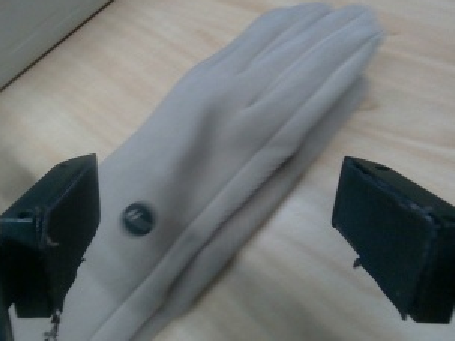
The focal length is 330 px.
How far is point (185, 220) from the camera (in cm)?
15.4
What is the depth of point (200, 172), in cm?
16.0
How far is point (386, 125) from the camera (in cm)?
17.9
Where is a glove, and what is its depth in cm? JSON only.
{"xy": [198, 176], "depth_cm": 15.9}
